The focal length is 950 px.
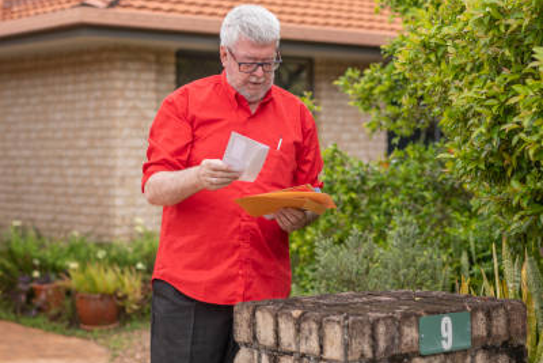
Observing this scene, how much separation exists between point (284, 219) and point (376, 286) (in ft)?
5.32

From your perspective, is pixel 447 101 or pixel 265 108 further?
pixel 447 101

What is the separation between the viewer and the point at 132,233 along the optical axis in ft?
36.7

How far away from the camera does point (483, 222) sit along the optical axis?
17.7 ft

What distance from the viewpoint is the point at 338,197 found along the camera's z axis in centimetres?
636

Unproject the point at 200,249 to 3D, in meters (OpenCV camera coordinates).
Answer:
(-0.27, 0.26, 3.60)

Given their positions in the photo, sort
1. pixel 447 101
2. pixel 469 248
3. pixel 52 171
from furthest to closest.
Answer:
pixel 52 171 > pixel 469 248 > pixel 447 101

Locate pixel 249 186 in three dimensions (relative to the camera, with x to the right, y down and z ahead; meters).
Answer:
(-0.09, 0.02, 3.64)

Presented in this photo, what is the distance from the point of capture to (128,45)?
36.6 ft

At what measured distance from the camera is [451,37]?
4.12 metres

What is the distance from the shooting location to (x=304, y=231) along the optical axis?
6.70 metres

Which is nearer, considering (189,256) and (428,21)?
(189,256)

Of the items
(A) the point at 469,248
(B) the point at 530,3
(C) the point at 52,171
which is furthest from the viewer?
(C) the point at 52,171

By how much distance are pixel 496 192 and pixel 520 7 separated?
2.67ft

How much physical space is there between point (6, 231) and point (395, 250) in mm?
8802

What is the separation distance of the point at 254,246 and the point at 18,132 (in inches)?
385

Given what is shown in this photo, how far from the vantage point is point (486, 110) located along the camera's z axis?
364 cm

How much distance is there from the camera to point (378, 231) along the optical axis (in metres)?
6.16

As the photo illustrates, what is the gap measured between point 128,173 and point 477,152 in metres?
7.81

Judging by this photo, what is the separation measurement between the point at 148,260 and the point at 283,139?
7.02m

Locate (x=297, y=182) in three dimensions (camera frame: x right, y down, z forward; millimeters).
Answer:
(109, 6, 3909)

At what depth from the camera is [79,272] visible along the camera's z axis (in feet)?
33.3

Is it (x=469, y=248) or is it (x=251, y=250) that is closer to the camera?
(x=251, y=250)
